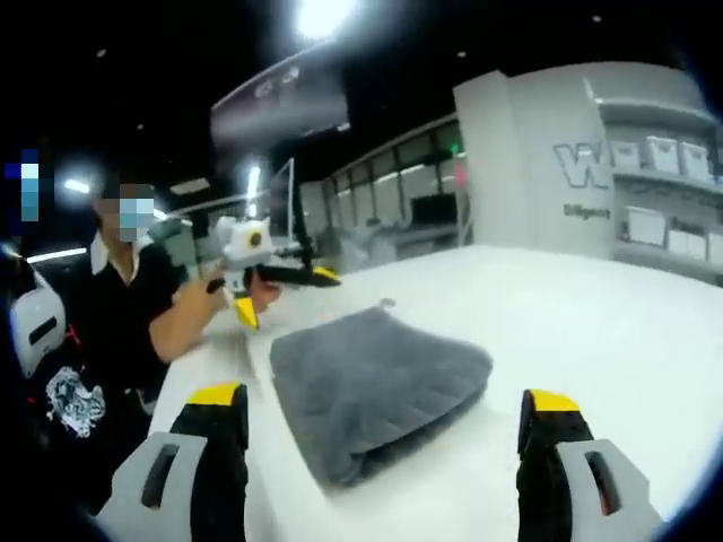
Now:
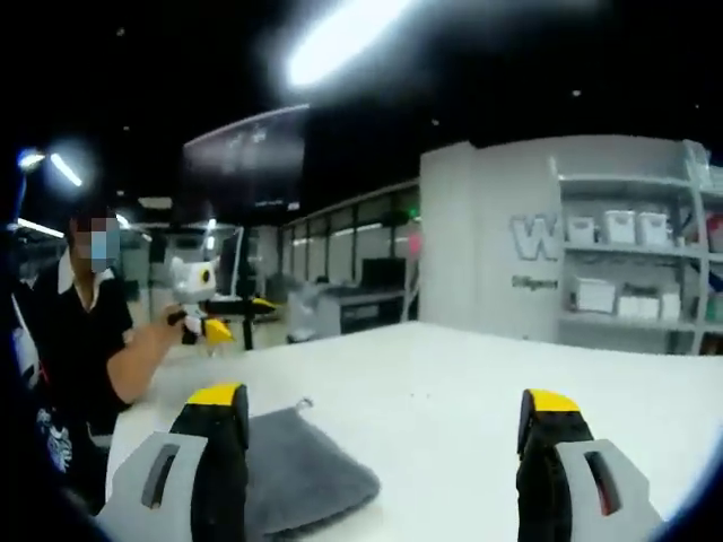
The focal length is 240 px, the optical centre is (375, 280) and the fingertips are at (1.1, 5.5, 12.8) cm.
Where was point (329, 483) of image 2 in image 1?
[431, 371]
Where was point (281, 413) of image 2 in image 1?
[363, 313]
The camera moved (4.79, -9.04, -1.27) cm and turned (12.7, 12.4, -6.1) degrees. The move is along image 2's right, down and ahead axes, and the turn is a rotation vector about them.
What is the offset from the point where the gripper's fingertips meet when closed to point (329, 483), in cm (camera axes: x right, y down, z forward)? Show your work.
Match in image 1: (431, 371)
Lens distortion: too large to triangulate
Depth ≈ 16.9 cm
Right of the camera ≈ -4.5 cm
Down from the camera ≈ 20.0 cm
From the fingertips = (right, down, depth) − fingertips = (-4.5, 20.0, 16.9) − (1.1, 5.5, 12.8) = (-5.6, 14.5, 4.1) cm
Would the fingertips close on that exact spot? no
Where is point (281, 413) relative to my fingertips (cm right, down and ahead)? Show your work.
Match in image 1: (363, 313)
Lens distortion: too large to triangulate
Depth ≈ 28.5 cm
Right of the camera ≈ -13.3 cm
Down from the camera ≈ 19.0 cm
From the fingertips = (right, down, depth) − fingertips = (-13.3, 19.0, 28.5) − (1.1, 5.5, 12.8) = (-14.4, 13.5, 15.7) cm
Would the fingertips close on that exact spot? no
